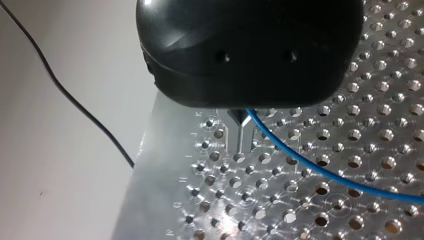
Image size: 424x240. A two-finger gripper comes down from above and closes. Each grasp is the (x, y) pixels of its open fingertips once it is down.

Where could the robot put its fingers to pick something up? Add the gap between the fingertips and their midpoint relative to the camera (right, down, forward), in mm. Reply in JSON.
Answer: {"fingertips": [[34, 62], [50, 49]], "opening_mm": 27, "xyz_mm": [-228, -97, 404]}

